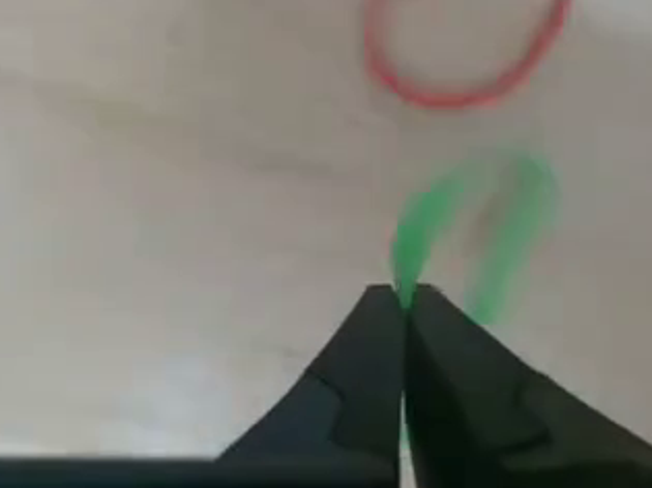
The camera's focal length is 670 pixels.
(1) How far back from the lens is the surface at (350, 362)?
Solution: 7.4 cm
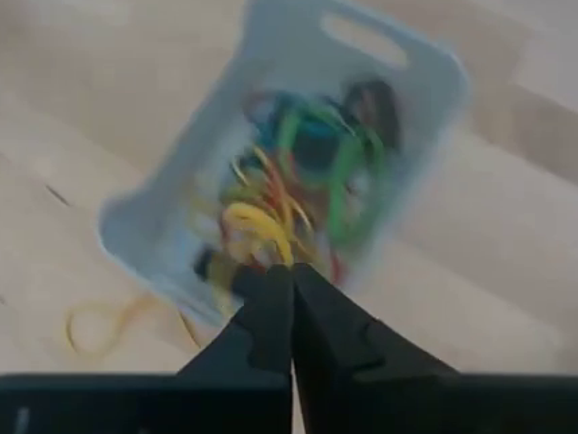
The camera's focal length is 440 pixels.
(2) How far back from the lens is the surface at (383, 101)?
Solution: 30.6 cm
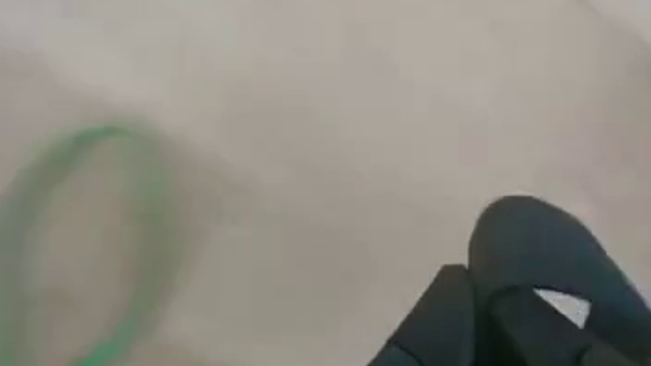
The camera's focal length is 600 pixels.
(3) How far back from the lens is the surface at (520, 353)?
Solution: 6.8 cm
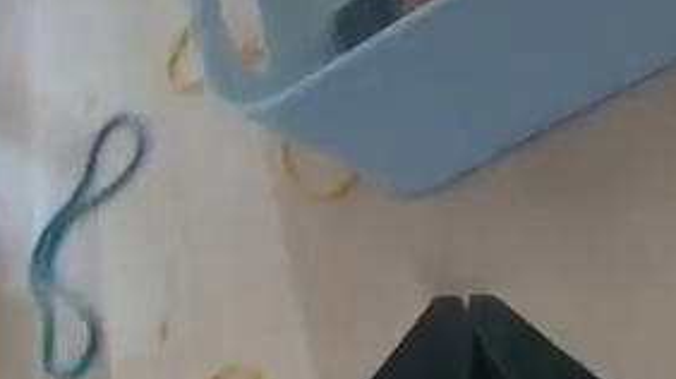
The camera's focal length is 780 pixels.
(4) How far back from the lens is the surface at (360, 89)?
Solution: 20.2 cm
